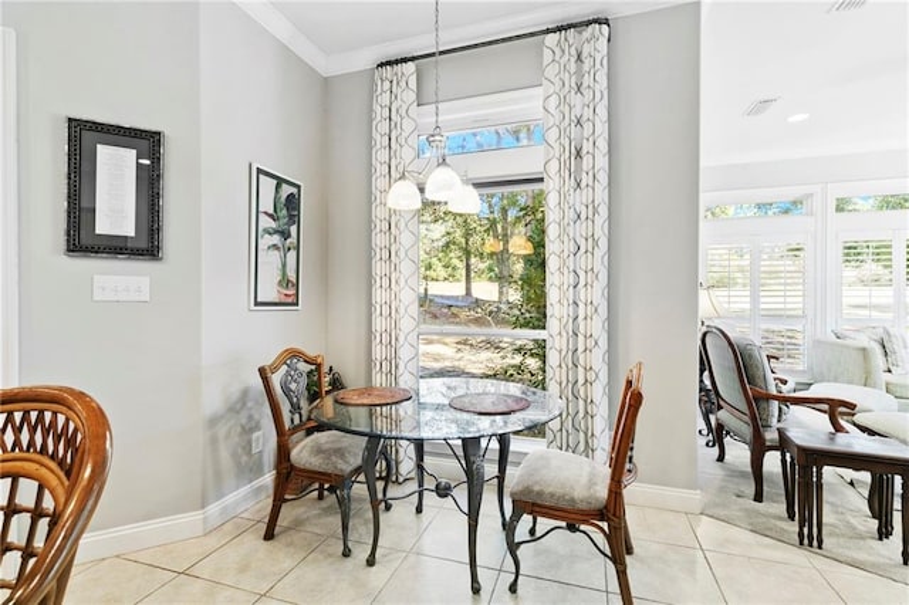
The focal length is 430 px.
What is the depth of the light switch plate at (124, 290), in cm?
211.9
